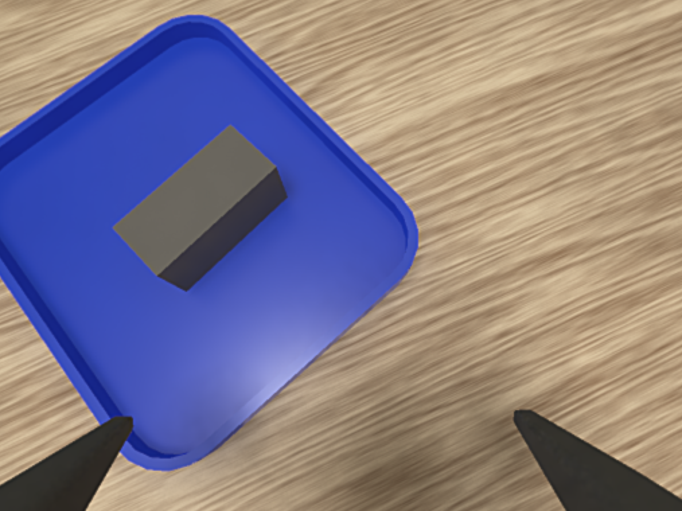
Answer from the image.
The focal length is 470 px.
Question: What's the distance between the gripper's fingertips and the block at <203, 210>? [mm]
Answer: around 101mm

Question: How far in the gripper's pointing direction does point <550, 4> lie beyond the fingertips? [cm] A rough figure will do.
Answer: around 16cm

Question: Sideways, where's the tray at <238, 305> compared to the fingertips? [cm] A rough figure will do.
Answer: left by 4cm

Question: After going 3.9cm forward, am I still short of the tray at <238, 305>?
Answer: yes

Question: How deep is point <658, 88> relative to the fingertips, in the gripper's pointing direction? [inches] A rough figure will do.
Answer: around 5in

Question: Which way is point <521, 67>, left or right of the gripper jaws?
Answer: right

